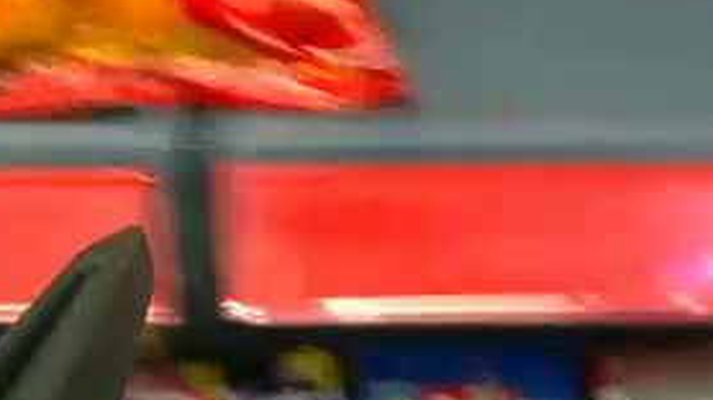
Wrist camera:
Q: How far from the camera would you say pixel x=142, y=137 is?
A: Pixel x=142, y=137 sits 0.219 metres from the camera.
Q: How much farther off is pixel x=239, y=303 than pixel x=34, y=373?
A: Depth-wise, pixel x=239, y=303 exceeds pixel x=34, y=373 by 0.132 metres.
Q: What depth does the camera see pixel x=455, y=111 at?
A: Along the camera's viewing axis, pixel x=455, y=111 is 0.230 metres out.
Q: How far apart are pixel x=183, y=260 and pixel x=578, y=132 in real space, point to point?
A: Taking depth into account, pixel x=183, y=260 and pixel x=578, y=132 are 0.108 metres apart.
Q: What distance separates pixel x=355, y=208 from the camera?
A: The z-distance from the camera to pixel x=355, y=208 is 0.219 metres.
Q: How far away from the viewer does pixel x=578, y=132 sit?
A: From the lens, pixel x=578, y=132 is about 0.217 metres away.
